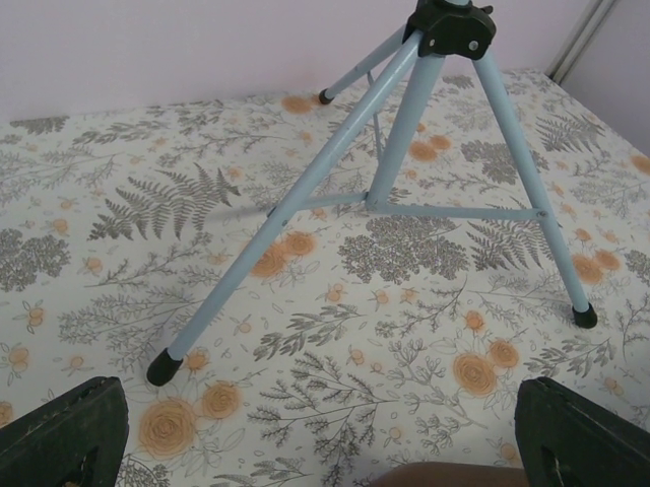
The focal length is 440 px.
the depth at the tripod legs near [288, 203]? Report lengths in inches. 11.9 inches
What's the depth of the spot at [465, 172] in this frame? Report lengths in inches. 22.6 inches
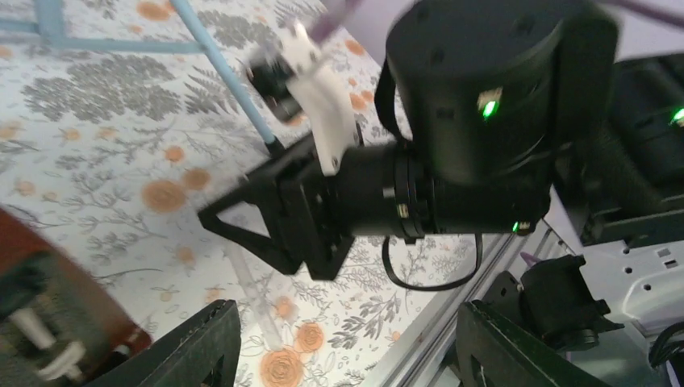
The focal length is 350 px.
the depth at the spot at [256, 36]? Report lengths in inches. 22.4 inches
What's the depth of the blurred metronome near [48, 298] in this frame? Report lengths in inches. 4.8 inches
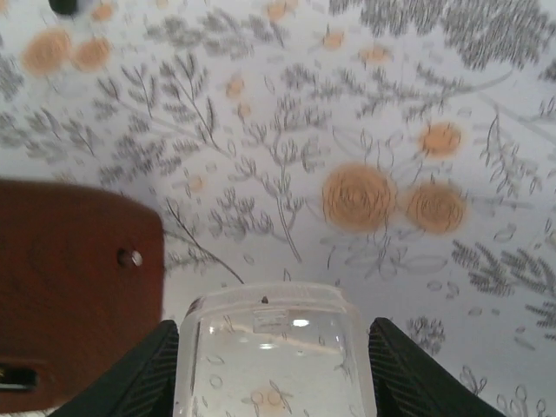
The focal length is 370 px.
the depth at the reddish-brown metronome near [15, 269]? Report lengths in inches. 5.0 inches
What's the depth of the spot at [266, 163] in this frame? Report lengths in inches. 8.7 inches
